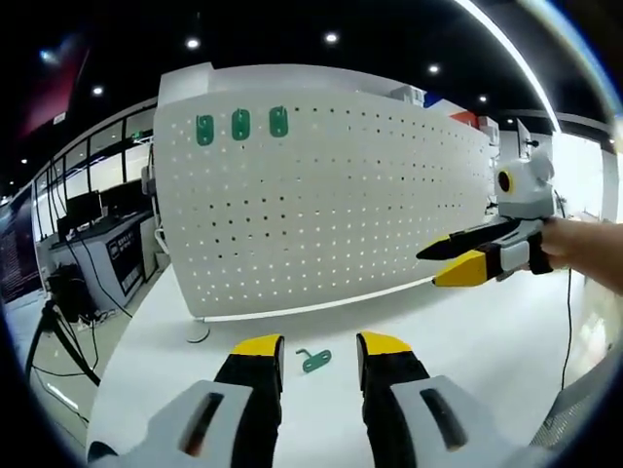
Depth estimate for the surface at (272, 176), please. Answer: around 27.2 centimetres
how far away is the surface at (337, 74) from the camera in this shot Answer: around 226.2 centimetres
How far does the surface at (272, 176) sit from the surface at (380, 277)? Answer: around 26.8 centimetres
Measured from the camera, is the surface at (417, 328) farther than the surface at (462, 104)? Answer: no
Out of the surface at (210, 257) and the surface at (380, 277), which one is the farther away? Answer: the surface at (380, 277)
